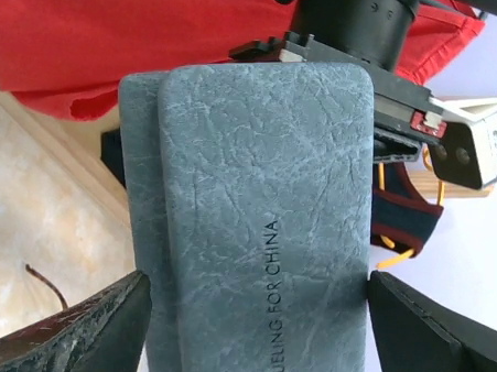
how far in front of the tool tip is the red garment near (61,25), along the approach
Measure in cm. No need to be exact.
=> Approximately 26 cm.
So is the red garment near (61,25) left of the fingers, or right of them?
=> Left.
